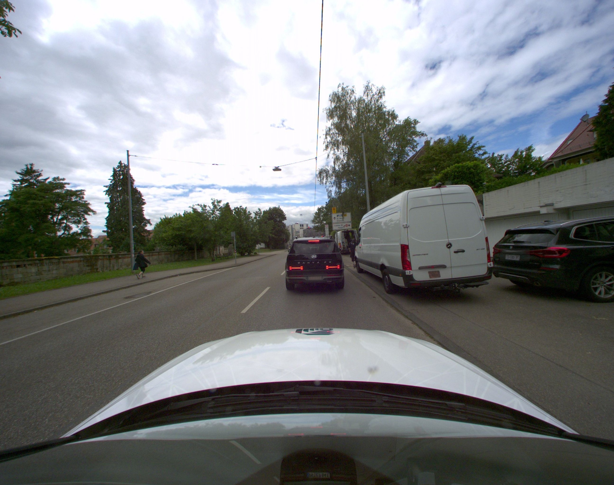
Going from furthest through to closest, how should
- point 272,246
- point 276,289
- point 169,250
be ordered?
point 272,246 > point 169,250 > point 276,289

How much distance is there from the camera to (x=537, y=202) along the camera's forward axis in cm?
943

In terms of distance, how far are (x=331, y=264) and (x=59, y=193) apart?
51216 mm

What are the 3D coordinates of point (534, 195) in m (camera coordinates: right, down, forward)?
(9.26, -1.88, 9.54)

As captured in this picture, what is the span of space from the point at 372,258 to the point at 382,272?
1.11 metres

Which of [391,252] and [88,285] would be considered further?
[88,285]

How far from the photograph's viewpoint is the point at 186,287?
378 inches

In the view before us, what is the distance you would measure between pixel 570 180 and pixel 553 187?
594mm

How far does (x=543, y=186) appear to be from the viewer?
360 inches

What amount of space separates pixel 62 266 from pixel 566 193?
82.7 ft

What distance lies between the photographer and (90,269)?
51.7ft

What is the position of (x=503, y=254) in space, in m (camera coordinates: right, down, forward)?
(4.78, 0.34, 5.72)

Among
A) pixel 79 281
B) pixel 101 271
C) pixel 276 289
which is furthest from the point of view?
pixel 101 271

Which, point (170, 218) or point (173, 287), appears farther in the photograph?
point (170, 218)

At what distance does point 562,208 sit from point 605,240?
238 inches

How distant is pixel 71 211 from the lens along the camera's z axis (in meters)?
38.2

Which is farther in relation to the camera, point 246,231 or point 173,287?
point 246,231

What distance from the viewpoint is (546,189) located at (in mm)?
9024

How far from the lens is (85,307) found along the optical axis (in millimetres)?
7181

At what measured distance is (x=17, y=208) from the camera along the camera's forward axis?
107 ft

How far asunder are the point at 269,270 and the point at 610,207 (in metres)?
13.9

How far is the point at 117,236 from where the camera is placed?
44.0 m

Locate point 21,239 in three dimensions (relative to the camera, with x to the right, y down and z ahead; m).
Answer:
(-41.96, -0.22, 33.26)
